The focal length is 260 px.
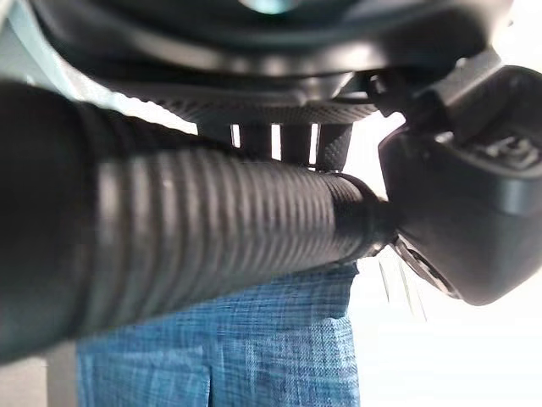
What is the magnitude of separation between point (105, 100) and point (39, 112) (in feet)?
0.70

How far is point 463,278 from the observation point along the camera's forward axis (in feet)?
0.25

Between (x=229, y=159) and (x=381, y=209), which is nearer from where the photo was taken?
(x=229, y=159)

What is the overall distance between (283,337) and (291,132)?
0.336ft

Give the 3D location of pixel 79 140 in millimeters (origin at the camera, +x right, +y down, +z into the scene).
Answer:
(-47, -17, 59)

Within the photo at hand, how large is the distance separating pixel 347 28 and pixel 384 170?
4.5 centimetres

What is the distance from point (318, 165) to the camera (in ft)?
0.38

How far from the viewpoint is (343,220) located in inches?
2.99

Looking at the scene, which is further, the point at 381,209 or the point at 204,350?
the point at 204,350

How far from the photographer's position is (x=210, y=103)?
63 millimetres

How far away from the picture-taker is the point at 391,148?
7.4 centimetres

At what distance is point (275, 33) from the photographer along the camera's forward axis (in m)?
0.04

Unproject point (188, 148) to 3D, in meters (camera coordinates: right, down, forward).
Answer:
(-0.021, -0.014, 0.056)

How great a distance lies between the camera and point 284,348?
0.14m

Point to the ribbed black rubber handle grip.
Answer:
(196,228)

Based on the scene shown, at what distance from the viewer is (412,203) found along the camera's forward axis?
74 millimetres

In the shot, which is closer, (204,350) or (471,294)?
(471,294)

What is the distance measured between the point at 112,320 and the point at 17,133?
0.05m
